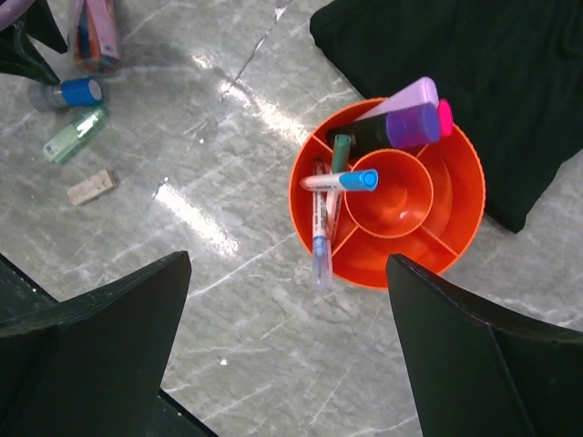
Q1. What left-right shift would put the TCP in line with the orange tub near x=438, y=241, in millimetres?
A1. right 112 millimetres

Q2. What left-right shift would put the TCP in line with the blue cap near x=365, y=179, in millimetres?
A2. right 44 millimetres

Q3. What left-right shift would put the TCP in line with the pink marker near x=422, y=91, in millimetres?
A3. right 86 millimetres

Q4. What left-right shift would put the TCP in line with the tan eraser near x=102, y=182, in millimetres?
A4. left 214 millimetres

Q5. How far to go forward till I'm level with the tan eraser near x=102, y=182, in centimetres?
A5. 20.0 centimetres

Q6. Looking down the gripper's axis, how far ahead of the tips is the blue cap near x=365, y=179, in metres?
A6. 0.070 metres

